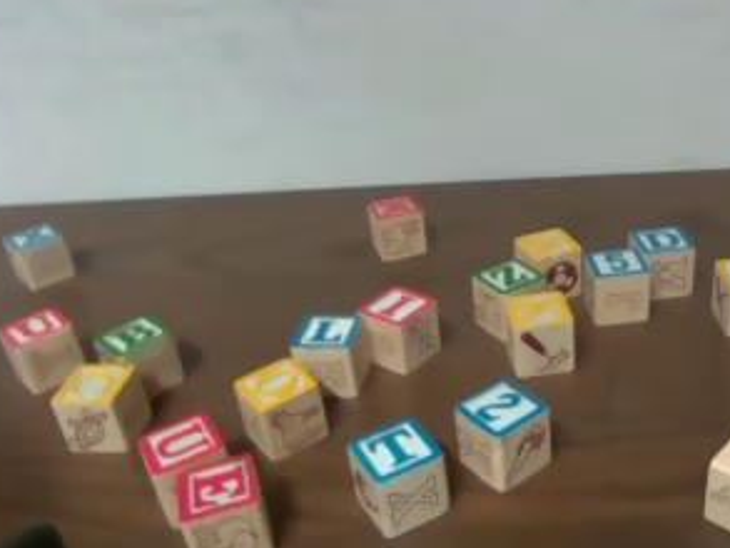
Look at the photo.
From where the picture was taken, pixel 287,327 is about 19 inches away.
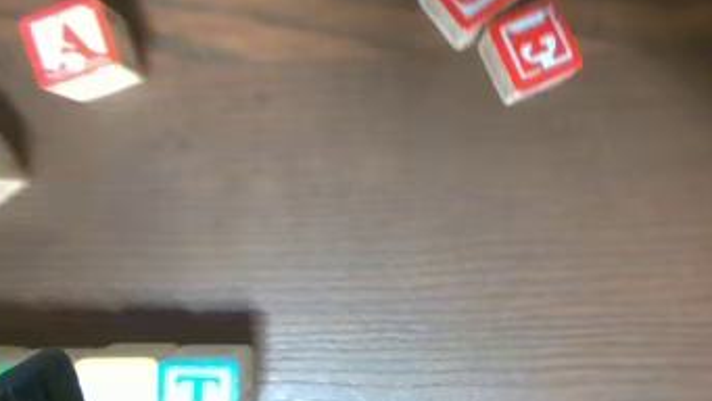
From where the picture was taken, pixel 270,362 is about 11 inches away.
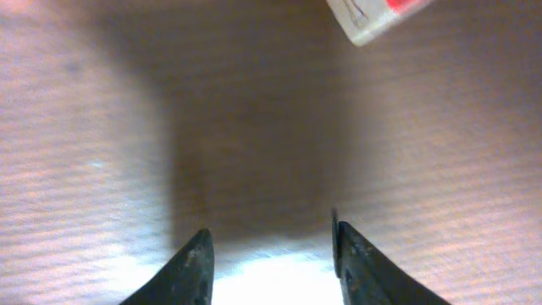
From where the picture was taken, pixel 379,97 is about 4 inches away.
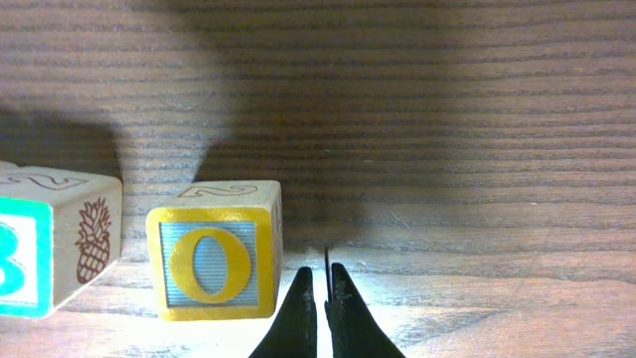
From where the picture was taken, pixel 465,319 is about 5 inches away.
